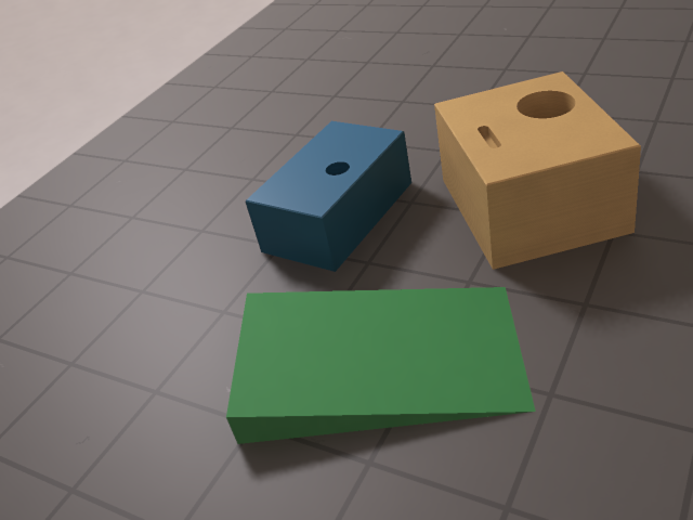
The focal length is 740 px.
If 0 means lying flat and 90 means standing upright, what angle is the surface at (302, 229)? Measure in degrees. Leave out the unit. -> 90
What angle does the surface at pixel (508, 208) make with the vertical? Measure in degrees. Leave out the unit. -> 0
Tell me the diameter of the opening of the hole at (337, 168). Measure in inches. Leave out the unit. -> 0.4
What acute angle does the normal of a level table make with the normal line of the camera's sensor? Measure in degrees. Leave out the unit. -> 52
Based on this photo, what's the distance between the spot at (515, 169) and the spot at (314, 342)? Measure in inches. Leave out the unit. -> 3.8
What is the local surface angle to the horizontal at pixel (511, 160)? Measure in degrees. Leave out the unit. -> 0
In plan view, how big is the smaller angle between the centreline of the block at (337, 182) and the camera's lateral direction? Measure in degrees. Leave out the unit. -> 58
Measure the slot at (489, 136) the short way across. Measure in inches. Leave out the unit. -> 0.2
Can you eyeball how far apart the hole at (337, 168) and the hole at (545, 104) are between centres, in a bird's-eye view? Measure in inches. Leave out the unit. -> 3.5
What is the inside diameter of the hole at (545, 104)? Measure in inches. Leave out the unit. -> 0.9
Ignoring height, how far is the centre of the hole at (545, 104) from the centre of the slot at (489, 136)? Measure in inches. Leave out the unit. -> 1.2
